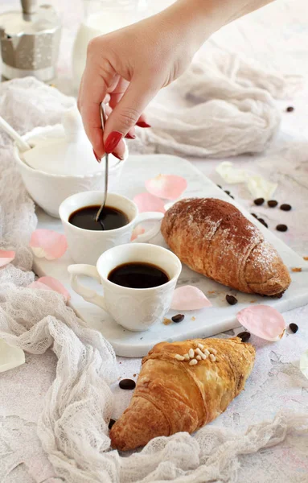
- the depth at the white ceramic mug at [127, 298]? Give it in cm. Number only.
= 79.4
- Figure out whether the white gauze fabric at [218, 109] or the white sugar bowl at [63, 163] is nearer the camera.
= white sugar bowl
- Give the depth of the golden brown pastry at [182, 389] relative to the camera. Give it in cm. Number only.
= 73.7
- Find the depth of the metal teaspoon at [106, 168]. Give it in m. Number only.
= 0.894
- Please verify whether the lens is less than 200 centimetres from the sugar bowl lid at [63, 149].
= Yes.
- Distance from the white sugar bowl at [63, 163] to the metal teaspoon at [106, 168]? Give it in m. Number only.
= 0.054
